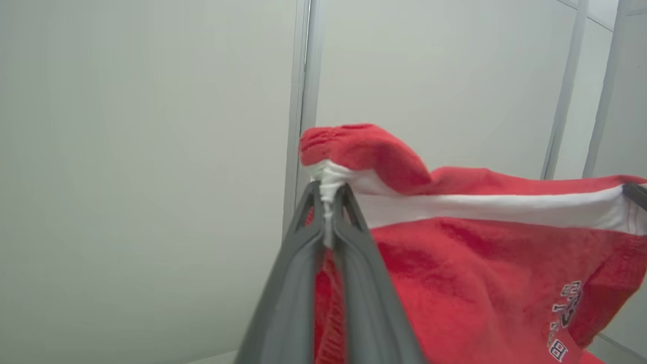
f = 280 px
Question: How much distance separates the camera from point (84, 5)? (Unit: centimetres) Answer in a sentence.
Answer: The camera sees point (84, 5) at a depth of 48.4 centimetres.

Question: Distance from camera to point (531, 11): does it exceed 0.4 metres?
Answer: Yes

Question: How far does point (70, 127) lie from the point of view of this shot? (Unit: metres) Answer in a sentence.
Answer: Measured from the camera, point (70, 127) is 0.523 metres away.

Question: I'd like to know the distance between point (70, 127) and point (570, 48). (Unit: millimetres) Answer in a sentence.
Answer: The distance separating point (70, 127) and point (570, 48) is roughly 1529 millimetres.

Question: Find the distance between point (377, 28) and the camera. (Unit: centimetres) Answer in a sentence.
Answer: In this image, the depth of point (377, 28) is roughly 70.3 centimetres.

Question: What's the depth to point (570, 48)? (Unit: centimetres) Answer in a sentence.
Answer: The z-distance from the camera to point (570, 48) is 96.0 centimetres.

